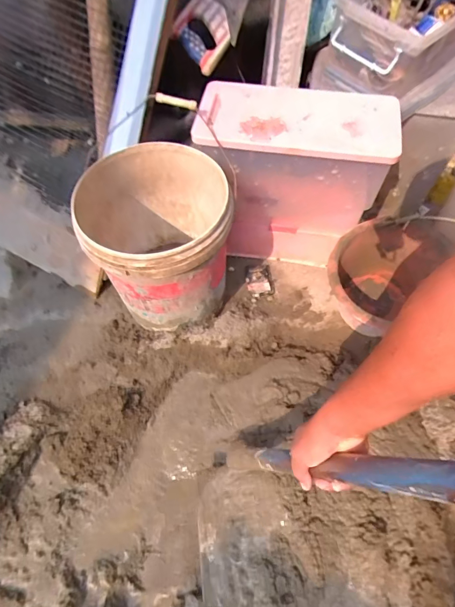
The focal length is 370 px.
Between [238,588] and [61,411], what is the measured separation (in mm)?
515

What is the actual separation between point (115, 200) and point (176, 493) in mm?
670

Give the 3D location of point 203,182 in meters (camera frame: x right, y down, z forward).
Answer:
(-0.054, -0.271, 0.826)

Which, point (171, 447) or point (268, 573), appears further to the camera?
point (171, 447)

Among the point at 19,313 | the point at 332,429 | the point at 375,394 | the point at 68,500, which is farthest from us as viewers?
the point at 19,313

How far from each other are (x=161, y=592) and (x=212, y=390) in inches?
15.32

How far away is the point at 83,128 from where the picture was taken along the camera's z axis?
3.795ft

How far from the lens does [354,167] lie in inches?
28.97

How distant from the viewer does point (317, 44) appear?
2.931 ft

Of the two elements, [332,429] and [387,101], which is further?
[387,101]

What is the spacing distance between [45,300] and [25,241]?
0.178 metres

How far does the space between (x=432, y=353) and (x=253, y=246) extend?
754 mm

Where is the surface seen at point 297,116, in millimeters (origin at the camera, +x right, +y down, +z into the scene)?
(144, -384, 756)

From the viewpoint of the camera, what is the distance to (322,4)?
856mm

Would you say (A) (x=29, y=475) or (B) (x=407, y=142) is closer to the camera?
(A) (x=29, y=475)

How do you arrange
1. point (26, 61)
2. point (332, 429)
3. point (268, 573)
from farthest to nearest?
point (26, 61) → point (268, 573) → point (332, 429)

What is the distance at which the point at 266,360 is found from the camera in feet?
2.873

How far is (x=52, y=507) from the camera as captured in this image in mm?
743

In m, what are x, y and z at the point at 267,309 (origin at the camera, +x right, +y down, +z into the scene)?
(0.108, 0.017, 0.994)

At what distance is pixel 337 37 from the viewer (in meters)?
0.756

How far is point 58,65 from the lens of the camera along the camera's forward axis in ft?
2.708

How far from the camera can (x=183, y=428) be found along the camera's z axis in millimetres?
832

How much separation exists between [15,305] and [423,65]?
3.793 feet
